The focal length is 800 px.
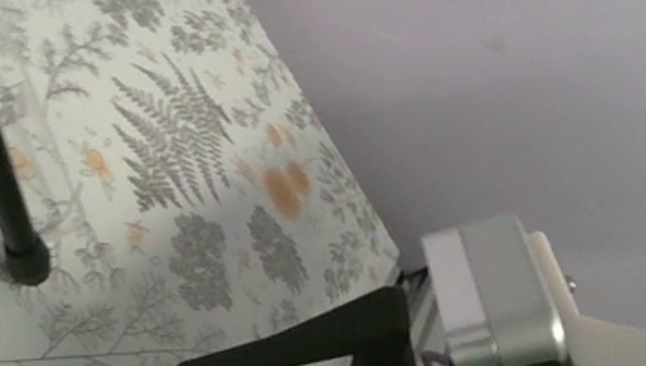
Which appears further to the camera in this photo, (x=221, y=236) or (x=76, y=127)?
(x=221, y=236)

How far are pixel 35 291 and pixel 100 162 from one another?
0.101 meters

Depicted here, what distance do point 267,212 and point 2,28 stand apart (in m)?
0.222

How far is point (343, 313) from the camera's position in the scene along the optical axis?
260 mm

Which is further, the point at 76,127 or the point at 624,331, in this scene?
the point at 76,127

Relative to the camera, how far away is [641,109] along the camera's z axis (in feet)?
2.287

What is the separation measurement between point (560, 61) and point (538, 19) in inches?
1.58

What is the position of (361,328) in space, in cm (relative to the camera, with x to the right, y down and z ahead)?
(1.1, 4.6, 25.5)

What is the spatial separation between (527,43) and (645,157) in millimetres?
136

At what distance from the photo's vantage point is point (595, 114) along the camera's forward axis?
2.318 feet

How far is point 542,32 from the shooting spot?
2.295 feet

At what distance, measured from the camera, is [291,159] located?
61.9cm

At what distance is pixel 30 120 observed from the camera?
1.234 ft

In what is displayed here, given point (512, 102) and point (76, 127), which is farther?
point (512, 102)

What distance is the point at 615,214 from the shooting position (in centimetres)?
72.7

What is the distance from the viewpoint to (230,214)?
50.0cm

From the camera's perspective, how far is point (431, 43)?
0.723m

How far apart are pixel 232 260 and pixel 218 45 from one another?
0.200m

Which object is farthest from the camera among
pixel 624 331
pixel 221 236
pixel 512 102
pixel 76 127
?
pixel 512 102

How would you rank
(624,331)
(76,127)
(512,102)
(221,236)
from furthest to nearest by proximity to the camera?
(512,102) > (221,236) > (76,127) > (624,331)

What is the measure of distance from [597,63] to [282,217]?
313mm

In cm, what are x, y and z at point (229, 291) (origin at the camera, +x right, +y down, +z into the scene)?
(-5.5, 6.3, 45.5)

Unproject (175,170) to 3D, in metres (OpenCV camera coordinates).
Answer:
(-0.089, -0.008, 0.468)
